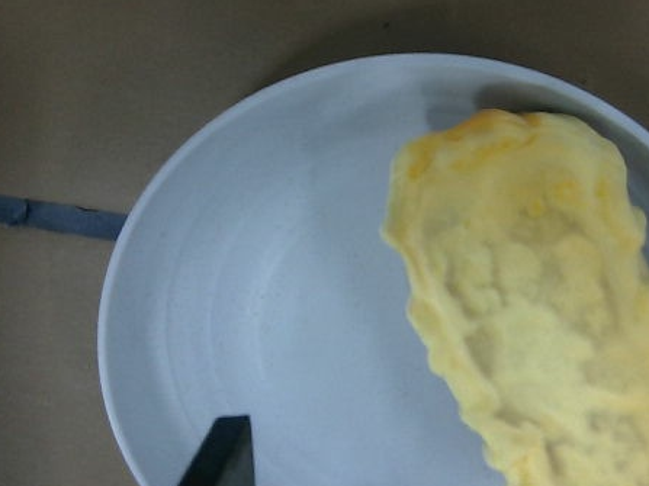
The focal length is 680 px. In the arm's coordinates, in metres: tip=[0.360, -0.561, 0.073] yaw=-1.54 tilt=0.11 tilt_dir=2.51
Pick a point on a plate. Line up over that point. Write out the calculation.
Plate: at (253, 299)
Spot straight below the gripper: (452, 364)
Offset right in the picture ~ -0.068 m
Offset up in the picture ~ 0.006 m
Picture right, in the arm's axes = (cos(yaw), sin(yaw)) = (cos(-1.54), sin(-1.54)) = (0.031, -1.000)
Picture up, in the arm's axes = (-sin(yaw), cos(yaw)) = (1.000, 0.031)
Move = offset right * picture right + offset up * picture up = -0.068 * (0.031, -1.000) + 0.006 * (1.000, 0.031) = (0.004, 0.068) m
Target = tip + move = (0.360, -0.561) + (0.004, 0.068) = (0.364, -0.493) m
Distance to move = sqrt(0.004**2 + 0.068**2) = 0.068 m
Already lined up (within 0.02 m)? 0.068 >= 0.02, so no
